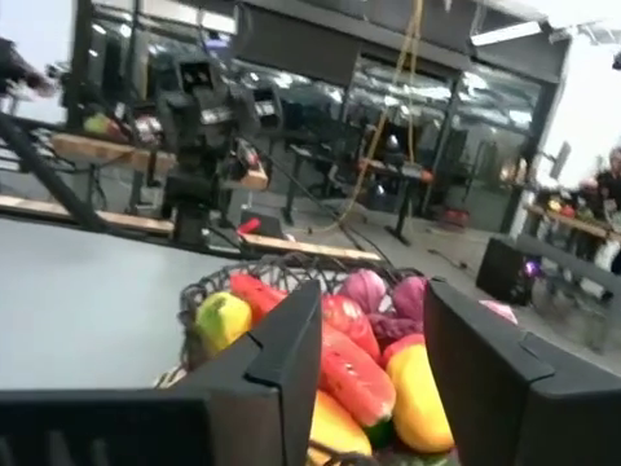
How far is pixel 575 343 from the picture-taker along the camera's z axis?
110.27 inches

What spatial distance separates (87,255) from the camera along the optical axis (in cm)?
62.3

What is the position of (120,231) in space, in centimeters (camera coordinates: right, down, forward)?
(-30.4, -0.3, 70.3)

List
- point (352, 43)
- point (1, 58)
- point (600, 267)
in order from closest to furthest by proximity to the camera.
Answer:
1. point (1, 58)
2. point (600, 267)
3. point (352, 43)

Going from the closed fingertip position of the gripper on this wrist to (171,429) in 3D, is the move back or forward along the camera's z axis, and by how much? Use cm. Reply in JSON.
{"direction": "back", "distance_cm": 7.3}

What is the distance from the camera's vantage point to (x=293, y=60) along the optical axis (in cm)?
442.1

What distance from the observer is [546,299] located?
137.82 inches

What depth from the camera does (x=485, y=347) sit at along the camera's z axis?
0.07 m

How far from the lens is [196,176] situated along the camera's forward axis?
0.66 meters

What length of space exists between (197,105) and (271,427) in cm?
52.1

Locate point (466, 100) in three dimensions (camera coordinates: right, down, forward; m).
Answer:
(1.828, -1.551, 4.791)

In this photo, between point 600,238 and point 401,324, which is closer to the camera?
point 401,324

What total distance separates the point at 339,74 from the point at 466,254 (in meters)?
2.37

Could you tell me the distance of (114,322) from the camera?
1.547 feet

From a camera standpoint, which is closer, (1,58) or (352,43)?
(1,58)

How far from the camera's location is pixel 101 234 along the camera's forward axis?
70.9 cm

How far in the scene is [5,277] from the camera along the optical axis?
20.34 inches

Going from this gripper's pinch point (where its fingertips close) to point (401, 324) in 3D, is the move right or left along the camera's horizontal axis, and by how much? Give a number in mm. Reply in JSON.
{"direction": "right", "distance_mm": 70}

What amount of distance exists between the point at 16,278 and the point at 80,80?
1613mm

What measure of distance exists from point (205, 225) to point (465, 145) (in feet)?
15.78

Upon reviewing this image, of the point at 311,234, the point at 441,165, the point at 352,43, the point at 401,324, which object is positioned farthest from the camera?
the point at 441,165

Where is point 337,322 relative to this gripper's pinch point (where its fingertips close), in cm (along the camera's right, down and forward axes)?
(0.3, 5.3, 22.4)

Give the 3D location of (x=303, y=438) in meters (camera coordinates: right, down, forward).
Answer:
(-0.001, 0.039, 0.081)

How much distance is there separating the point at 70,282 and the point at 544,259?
371.0cm

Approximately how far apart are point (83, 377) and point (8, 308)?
14.8cm

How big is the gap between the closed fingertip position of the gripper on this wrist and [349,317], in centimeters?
23.4

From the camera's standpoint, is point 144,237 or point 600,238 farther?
point 600,238
